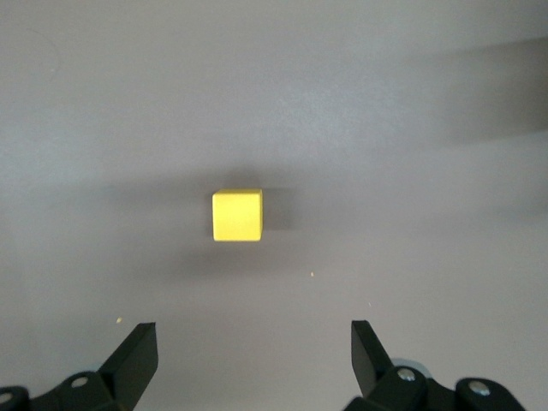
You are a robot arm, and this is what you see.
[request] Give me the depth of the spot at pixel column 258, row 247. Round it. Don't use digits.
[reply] fifteen inches
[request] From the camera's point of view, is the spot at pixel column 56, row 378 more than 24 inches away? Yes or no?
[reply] no
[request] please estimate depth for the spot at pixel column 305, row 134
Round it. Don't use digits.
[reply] fifteen inches
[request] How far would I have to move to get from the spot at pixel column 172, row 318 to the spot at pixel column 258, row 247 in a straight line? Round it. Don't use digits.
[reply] six inches
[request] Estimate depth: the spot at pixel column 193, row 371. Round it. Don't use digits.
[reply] seventeen inches
